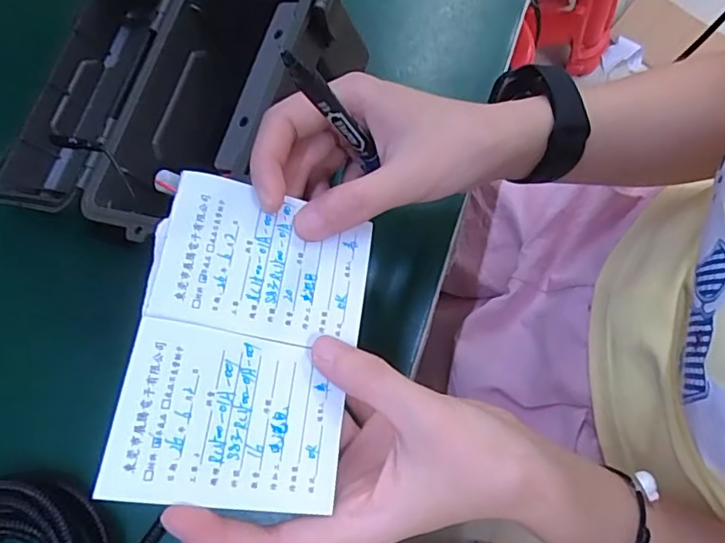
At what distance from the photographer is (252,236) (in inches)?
9.52

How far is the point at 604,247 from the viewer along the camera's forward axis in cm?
44.4

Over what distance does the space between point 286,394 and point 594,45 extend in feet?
3.417

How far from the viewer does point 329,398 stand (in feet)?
0.773

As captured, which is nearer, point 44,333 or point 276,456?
point 276,456

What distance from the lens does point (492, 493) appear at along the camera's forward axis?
8.91 inches

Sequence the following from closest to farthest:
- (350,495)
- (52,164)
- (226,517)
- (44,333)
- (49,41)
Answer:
(226,517) < (350,495) < (52,164) < (49,41) < (44,333)

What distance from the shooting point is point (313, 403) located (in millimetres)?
232

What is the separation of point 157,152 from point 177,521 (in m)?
0.216

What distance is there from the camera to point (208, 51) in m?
0.353

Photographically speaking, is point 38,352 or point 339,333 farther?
point 38,352

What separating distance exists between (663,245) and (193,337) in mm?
331

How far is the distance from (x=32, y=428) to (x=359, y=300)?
17.05 inches

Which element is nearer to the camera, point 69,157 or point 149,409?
point 149,409

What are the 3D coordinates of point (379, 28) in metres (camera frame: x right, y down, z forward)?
(0.012, -0.171, 0.386)

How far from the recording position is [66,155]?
0.394m

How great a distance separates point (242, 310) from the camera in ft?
0.763

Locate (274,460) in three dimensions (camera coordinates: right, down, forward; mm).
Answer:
(-34, 74, 219)

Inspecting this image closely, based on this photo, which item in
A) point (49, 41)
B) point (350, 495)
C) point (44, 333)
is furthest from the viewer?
point (44, 333)

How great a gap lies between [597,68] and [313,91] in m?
1.055

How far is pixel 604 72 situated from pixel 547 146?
3.115ft

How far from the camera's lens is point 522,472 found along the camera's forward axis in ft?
0.748

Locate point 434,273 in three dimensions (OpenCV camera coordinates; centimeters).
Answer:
(4.8, 0.1, 35.9)
